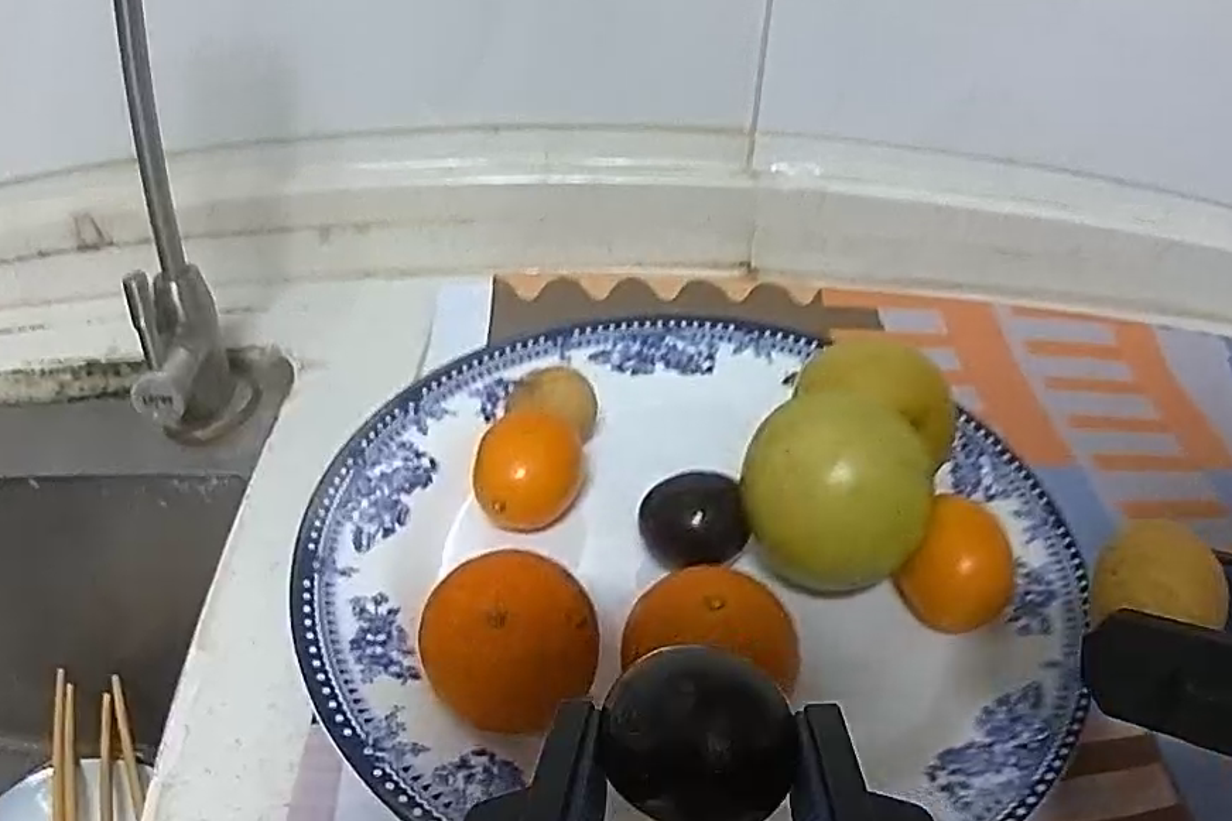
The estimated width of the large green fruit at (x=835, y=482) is 4.7 cm.
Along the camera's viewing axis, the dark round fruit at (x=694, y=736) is 10.8 cm out.
